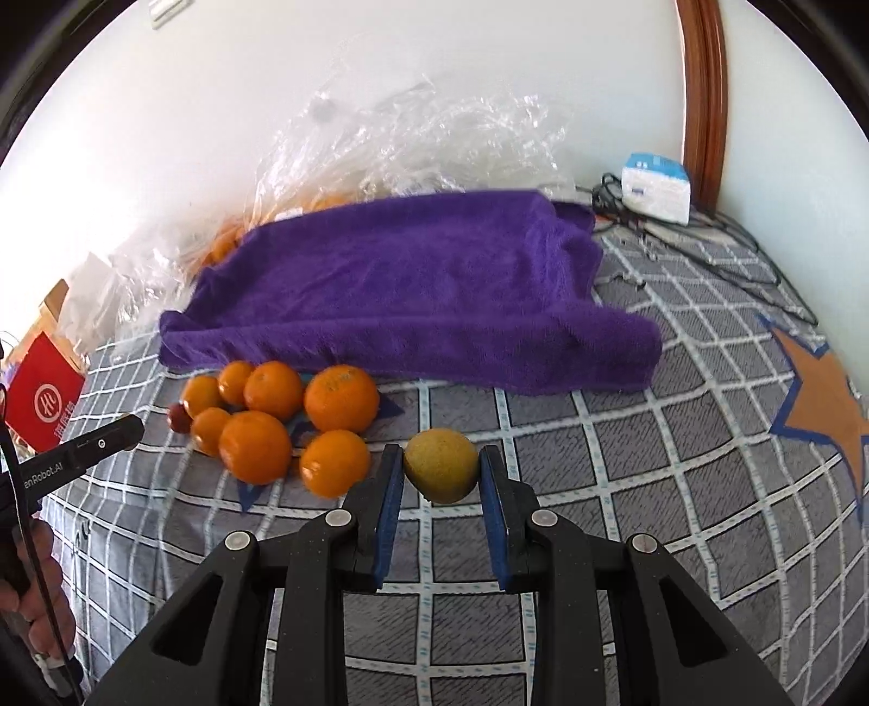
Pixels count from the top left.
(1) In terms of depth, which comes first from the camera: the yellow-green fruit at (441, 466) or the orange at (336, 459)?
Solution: The yellow-green fruit is nearer.
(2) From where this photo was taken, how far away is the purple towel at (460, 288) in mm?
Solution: It's about 244 millimeters away.
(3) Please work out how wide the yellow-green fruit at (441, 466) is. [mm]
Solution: About 24 millimeters, judging by the image.
